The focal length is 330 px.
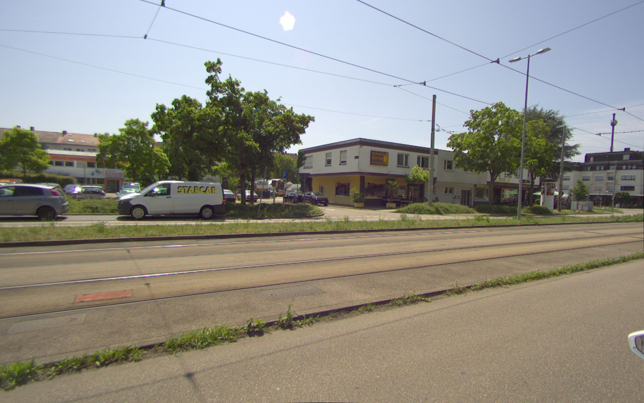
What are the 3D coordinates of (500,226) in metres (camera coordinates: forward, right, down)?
(17.04, 9.08, 1.11)

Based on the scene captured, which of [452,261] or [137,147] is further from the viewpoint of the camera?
[137,147]

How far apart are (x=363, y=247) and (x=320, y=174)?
33711 millimetres

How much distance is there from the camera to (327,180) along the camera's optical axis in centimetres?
4350

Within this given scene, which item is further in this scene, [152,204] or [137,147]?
[137,147]

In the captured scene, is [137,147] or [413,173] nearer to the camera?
[413,173]

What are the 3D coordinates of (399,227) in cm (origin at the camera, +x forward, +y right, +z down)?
(1424, 324, 96)

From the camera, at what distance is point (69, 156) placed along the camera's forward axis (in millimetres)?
65707

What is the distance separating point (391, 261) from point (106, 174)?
254 ft

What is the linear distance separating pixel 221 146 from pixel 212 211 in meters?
5.11

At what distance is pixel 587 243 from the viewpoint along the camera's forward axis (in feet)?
38.8

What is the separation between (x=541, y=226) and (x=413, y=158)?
71.9ft

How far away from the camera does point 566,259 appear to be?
28.2ft

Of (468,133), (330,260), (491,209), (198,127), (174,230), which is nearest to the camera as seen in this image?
(330,260)

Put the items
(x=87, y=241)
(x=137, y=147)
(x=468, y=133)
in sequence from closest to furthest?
(x=87, y=241) < (x=468, y=133) < (x=137, y=147)

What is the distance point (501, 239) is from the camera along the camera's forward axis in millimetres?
12217

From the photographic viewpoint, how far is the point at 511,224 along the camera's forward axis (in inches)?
707

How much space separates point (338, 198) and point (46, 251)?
34.5m

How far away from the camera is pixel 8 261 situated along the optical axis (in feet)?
22.2

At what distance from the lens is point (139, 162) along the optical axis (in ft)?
126

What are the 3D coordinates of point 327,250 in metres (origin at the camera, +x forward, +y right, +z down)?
(8.86, 0.07, 1.18)

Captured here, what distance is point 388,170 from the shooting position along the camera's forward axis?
36.9m

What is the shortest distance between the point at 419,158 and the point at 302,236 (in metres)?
31.5
